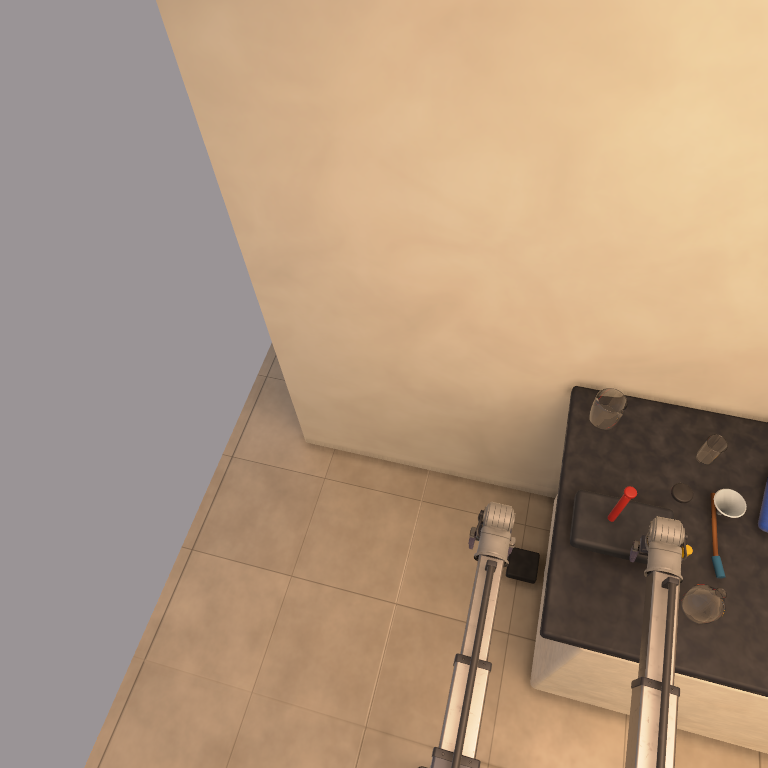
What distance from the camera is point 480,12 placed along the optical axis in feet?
3.636

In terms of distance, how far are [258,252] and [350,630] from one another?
4.958 ft

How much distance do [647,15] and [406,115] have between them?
484 mm

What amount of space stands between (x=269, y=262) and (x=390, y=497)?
50.73 inches

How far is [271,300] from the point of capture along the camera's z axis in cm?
202.1

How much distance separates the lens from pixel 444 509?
8.868 feet

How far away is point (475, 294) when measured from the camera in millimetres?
1738

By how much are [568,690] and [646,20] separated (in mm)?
2002

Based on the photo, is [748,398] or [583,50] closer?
[583,50]

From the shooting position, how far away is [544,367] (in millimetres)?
1937

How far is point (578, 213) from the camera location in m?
1.416

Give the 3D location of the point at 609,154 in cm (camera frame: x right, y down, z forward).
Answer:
(46.0, -46.8, 127.3)

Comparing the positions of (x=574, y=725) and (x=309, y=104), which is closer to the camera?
(x=309, y=104)

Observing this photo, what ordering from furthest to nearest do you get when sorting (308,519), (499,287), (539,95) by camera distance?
(308,519) → (499,287) → (539,95)

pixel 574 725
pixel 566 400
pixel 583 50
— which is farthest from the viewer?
pixel 574 725

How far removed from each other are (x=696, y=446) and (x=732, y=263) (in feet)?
2.064

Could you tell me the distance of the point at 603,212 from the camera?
139.6cm

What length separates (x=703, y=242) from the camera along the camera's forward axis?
4.570ft

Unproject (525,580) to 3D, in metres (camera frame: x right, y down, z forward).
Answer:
(0.566, 0.786, 2.498)

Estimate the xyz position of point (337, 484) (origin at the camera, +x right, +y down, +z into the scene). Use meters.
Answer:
(-0.208, 0.449, 2.789)

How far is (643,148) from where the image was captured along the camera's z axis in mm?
1243

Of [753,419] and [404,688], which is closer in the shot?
[753,419]

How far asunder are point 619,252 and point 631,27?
20.77 inches
